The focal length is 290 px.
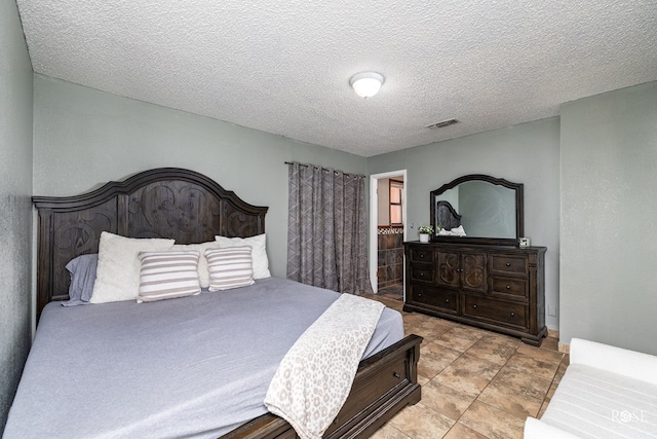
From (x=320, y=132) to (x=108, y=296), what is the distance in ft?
9.04

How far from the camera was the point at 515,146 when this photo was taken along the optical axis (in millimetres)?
3441

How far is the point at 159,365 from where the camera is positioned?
3.88 ft

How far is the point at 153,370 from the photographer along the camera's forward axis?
114 centimetres

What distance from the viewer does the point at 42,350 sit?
1.31 metres

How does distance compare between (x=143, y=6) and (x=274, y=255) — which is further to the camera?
(x=274, y=255)

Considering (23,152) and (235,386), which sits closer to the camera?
(235,386)

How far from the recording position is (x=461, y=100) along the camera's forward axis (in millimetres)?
2721

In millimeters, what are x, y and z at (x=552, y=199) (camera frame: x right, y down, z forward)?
(2489, -216, 3188)

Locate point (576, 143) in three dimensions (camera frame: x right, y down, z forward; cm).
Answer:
(233, -71, 270)

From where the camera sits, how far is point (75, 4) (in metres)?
1.54

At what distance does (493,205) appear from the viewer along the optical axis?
363 centimetres

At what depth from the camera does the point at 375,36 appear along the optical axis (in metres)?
1.78

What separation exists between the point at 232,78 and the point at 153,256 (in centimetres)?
155

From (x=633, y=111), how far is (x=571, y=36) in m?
1.29

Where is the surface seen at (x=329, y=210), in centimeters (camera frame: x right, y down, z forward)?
(1, -14, 433)

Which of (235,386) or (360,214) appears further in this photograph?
(360,214)

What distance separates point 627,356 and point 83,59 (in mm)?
3883

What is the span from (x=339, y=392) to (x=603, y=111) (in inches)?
127

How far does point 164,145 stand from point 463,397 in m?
3.40

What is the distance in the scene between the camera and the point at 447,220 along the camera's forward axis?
4039 millimetres

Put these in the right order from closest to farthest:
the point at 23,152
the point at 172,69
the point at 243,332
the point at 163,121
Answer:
the point at 243,332 → the point at 23,152 → the point at 172,69 → the point at 163,121

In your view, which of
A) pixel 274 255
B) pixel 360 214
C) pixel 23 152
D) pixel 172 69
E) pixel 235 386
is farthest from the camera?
pixel 360 214
